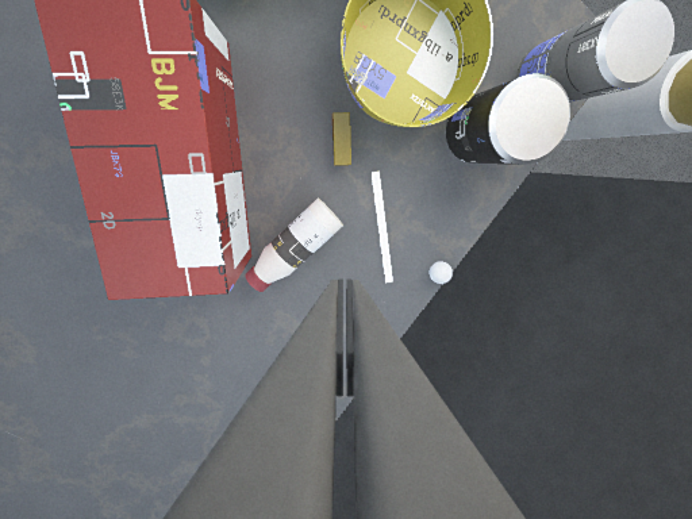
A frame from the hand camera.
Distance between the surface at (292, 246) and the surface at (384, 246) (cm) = 11.9
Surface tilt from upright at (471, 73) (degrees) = 6
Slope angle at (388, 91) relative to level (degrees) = 0
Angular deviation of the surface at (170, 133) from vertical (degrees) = 90
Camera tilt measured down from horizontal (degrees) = 72
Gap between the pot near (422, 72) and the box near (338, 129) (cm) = 1.2
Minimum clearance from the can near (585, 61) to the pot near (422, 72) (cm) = 6.3
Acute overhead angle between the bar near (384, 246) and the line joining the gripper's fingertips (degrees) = 81
